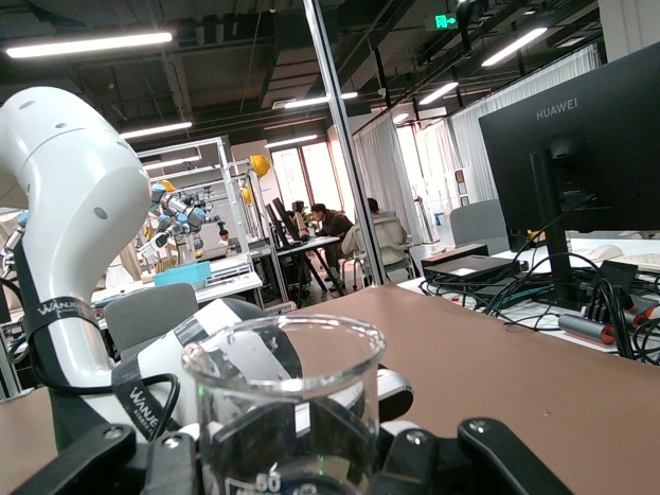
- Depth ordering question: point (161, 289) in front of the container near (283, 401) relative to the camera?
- No
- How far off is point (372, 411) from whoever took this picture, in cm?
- 10.5 cm
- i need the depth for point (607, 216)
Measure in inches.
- 32.0 in
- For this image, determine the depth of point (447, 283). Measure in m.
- 1.150 m
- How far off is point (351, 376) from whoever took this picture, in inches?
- 3.8 in
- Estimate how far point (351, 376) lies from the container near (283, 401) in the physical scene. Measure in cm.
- 1.7 cm
